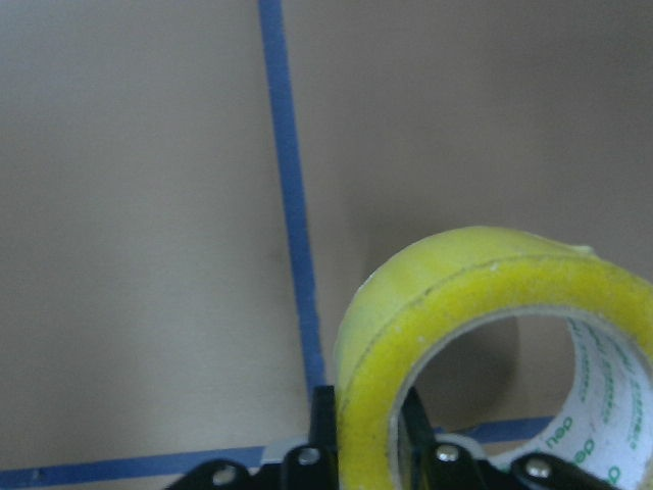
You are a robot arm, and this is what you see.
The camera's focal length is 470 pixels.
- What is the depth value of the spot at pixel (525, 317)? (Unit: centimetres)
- About 21.5 centimetres from the camera.
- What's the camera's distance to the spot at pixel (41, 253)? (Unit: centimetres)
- That's 22.2 centimetres.
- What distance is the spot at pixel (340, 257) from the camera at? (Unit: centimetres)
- The spot at pixel (340, 257) sits about 21.6 centimetres away.
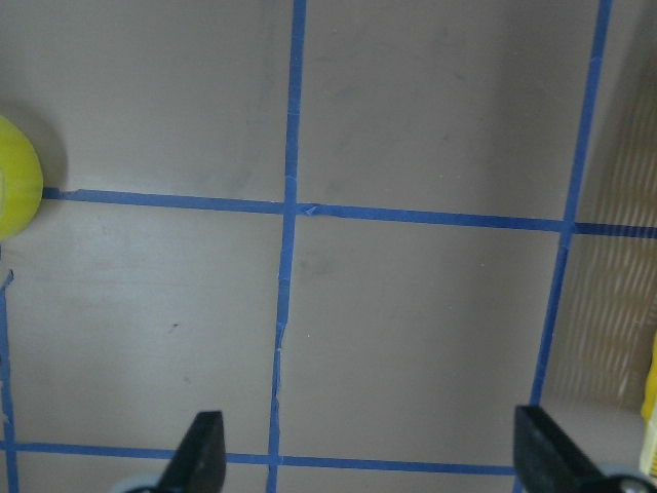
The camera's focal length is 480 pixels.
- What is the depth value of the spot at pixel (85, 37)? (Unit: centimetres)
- About 37.0 centimetres from the camera.
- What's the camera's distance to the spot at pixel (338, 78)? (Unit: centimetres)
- That's 38.0 centimetres.
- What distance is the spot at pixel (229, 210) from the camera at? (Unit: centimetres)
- The spot at pixel (229, 210) sits about 40.1 centimetres away.
